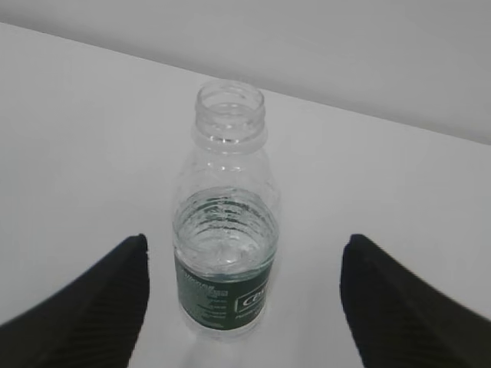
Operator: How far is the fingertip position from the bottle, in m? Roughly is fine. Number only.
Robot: 0.07
